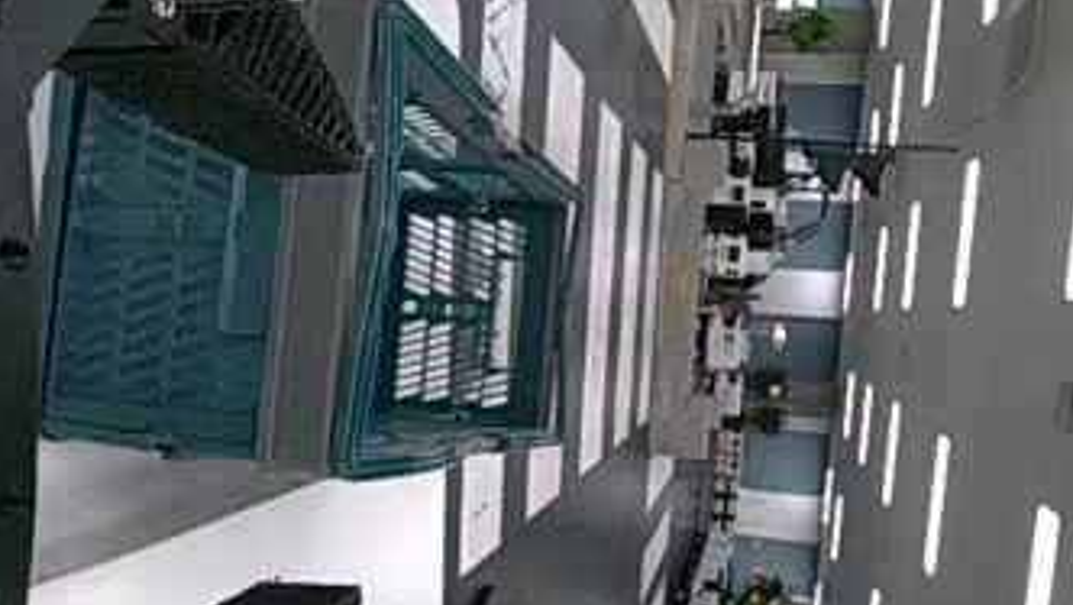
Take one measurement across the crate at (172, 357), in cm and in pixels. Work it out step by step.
Physical size ≈ 33.8 cm
Edge pixels: (47, 210), (572, 257)
Size in the image = √((572 - 47)² + (257 - 210)²) = 527 px
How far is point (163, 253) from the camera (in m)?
0.30
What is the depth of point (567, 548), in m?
4.12
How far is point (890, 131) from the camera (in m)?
9.97
